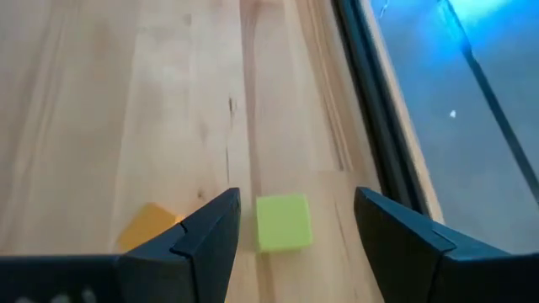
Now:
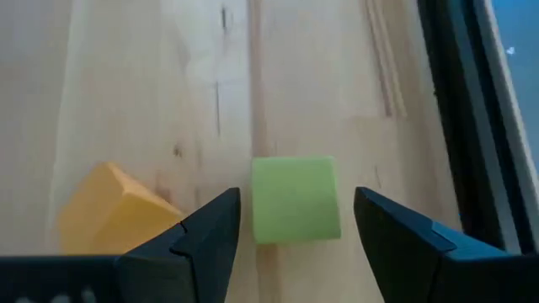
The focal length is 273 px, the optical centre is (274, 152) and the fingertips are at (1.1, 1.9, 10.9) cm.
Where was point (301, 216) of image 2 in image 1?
[287, 232]
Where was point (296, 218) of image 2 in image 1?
[284, 233]
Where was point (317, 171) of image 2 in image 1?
[296, 203]
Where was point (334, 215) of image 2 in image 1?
[307, 231]
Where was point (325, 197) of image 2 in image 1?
[302, 220]
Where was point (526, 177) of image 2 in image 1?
[428, 214]
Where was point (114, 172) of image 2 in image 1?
[158, 209]
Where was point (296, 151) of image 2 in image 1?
[281, 193]
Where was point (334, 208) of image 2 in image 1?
[307, 226]
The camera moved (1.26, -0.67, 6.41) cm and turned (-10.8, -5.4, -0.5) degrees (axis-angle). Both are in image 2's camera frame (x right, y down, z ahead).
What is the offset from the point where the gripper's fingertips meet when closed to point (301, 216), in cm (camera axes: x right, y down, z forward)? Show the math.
Match in image 1: (287, 232)
Lens distortion: small
Without the rotation = (287, 232) rotated by (10.8, 5.4, 0.5) degrees = (312, 179)
Shift in y = 179 - 216 = -37 px
Pixels from centre = 179 - 152 = 27 px
Depth = (focal length * move down - pixels from centre * move ahead) / shift = (273 * (-0.67) - 27 * 6.41) / (-37) = (-182.91 - 173.07) / (-37) = -355.98 / (-37) = 9.6 cm
Right of the camera = (x - centre x) * depth / focal length = (301 - 274) * 9.6 / 273 = 0.9 cm
Down from the camera = (y - centre y) * depth / focal length = (216 - 152) * 9.6 / 273 = 2.3 cm
From the fingertips = (right, down, depth) - fingertips = (0.9, 2.3, 9.6) - (1.1, 1.9, 10.9) = (-0.2, 0.4, -1.3) cm
Between the fingers? yes
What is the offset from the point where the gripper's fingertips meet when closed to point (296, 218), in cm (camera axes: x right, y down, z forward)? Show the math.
Match in image 1: (284, 233)
Lens distortion: small
Without the rotation = (284, 233) rotated by (10.8, 5.4, 0.5) degrees = (309, 180)
Shift in y = 180 - 218 = -38 px
Pixels from centre = 180 - 152 = 28 px
Depth = (focal length * move down - pixels from centre * move ahead) / shift = (273 * (-0.67) - 28 * 6.41) / (-38) = (-182.91 - 179.48) / (-38) = -362.39 / (-38) = 9.5 cm
Right of the camera = (x - centre x) * depth / focal length = (296 - 274) * 9.5 / 273 = 0.8 cm
Down from the camera = (y - centre y) * depth / focal length = (218 - 152) * 9.5 / 273 = 2.3 cm
From the fingertips = (right, down, depth) - fingertips = (0.8, 2.3, 9.5) - (1.1, 1.9, 10.9) = (-0.3, 0.4, -1.4) cm
Between the fingers? yes
